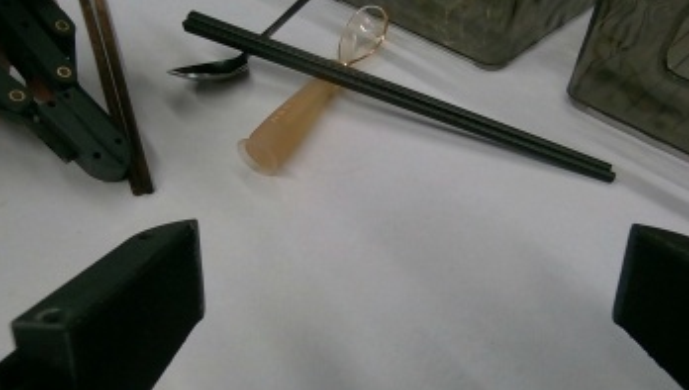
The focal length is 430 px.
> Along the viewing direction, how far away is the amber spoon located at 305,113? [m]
About 0.212m from the camera.
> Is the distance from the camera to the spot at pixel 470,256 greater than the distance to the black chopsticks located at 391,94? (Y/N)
N.
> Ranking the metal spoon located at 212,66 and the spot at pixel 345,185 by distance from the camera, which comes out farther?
The metal spoon located at 212,66, I'd say.
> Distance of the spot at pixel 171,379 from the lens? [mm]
I'd estimate 143mm.
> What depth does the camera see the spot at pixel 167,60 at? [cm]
Approximately 28.0cm.
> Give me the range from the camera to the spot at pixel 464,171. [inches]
Somewhere near 7.4in.
